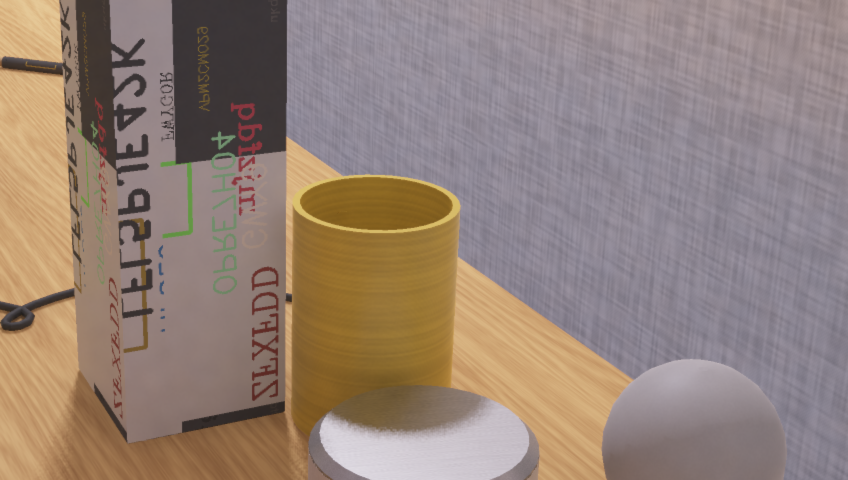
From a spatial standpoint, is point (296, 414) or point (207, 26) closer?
point (207, 26)

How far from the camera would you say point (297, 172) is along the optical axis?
35.78 inches

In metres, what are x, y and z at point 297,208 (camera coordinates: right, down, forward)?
(-0.050, -0.012, 0.580)

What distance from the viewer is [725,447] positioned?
505mm

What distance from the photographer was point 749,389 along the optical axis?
0.522 metres

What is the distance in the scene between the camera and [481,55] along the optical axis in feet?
3.839

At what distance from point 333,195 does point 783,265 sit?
1.246ft

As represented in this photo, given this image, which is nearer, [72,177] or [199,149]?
[199,149]

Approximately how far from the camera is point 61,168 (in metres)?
0.898

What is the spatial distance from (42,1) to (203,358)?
806mm

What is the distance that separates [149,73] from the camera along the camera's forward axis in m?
0.540

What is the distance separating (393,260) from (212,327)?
3.25 inches

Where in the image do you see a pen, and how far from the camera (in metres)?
(31, 65), 1.092 metres

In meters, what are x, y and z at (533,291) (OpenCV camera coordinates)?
(0.086, 0.041, 1.153)

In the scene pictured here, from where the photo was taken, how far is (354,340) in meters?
0.576

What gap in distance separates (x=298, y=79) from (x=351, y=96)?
123 mm

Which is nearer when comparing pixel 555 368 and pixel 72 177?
pixel 72 177

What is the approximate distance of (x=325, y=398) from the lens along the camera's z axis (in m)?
0.591
